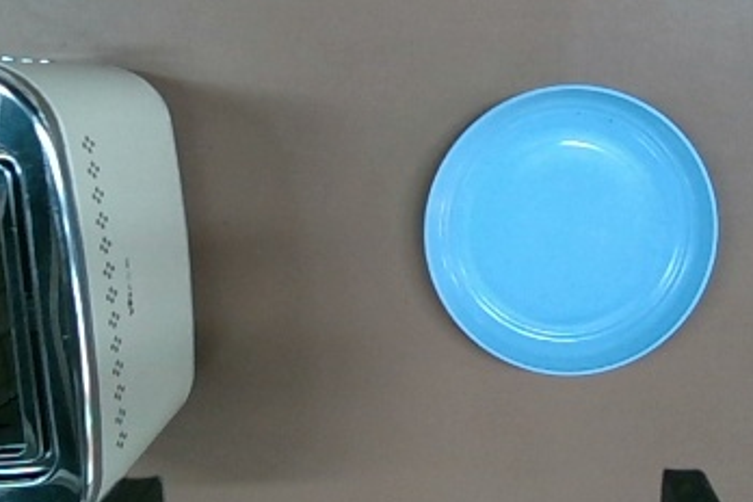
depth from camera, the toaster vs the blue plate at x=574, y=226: closer
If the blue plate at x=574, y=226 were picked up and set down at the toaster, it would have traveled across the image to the left.
